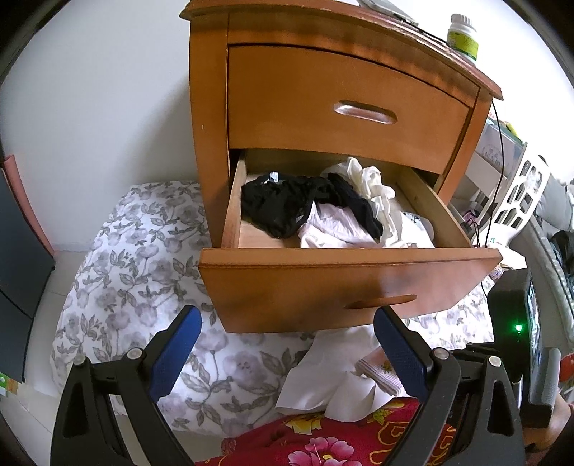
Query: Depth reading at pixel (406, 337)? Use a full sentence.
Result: The camera sees pixel (406, 337) at a depth of 8.0 centimeters.
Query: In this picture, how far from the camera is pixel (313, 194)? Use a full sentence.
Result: The distance between the lens and pixel (313, 194) is 30.5 centimeters.
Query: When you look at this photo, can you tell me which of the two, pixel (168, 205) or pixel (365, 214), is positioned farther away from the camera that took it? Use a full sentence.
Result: Ranking pixel (168, 205) and pixel (365, 214) by depth, the farther comes out as pixel (168, 205).
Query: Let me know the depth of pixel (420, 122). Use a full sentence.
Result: The camera's distance to pixel (420, 122) comes out to 24.9 centimeters.
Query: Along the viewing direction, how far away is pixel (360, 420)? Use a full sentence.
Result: By my estimate, pixel (360, 420) is 18.2 centimeters from the camera.
